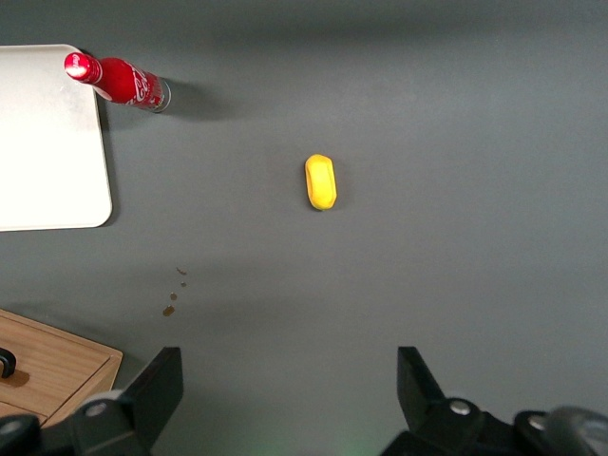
Operator check: the bottle located at <117, 80> left or right of TCP? Tell me briefly.
My answer: left.
how far in front of the tool tip is the bottle located at <117, 80>, along the approach
Answer in a sentence.
The bottle located at <117, 80> is 278mm ahead.
Up or down, going by the wrist camera, to point the end effector at the bottle located at <117, 80>? Tell me briefly.
Up, in its own frame.
